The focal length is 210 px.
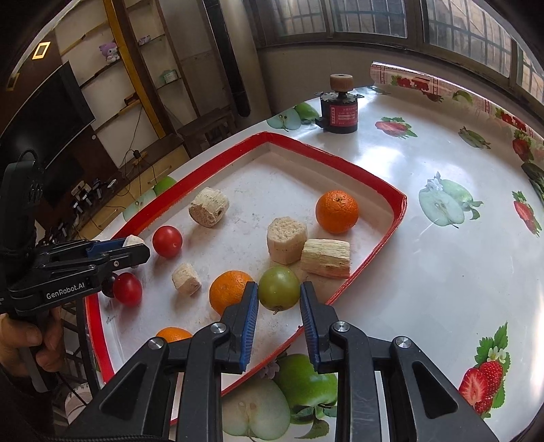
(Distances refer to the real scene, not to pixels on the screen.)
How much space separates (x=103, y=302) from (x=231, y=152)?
24.6 centimetres

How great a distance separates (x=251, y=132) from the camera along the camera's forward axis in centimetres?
28.9

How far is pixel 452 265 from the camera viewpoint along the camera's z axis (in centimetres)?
13.6

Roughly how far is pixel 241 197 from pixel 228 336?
172mm

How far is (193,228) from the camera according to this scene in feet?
0.699

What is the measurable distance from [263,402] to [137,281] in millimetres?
153

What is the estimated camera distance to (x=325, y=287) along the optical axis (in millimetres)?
152

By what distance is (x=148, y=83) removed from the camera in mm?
1164

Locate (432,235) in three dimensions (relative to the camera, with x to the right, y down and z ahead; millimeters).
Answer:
(147, 1, 158)

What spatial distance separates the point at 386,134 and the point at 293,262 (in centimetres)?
25.7

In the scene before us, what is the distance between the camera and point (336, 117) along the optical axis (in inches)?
10.41

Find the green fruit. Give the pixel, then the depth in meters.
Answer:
(279, 287), 0.115 meters

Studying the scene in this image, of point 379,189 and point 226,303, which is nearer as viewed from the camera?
point 226,303

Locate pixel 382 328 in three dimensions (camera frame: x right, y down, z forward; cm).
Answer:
(7.5, 6.7, 12.5)

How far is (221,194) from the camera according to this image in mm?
198

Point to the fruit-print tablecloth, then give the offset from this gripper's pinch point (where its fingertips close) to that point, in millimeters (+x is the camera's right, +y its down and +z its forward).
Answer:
[442,238], offset (155, -33, 24)

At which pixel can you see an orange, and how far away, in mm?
(227, 290), 131 mm

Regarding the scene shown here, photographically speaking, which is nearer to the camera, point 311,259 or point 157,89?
point 311,259

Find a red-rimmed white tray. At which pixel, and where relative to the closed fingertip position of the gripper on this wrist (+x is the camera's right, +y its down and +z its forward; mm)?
[367, 177], offset (84, -90, 49)

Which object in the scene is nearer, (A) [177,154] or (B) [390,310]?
(B) [390,310]

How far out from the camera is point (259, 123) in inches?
11.66
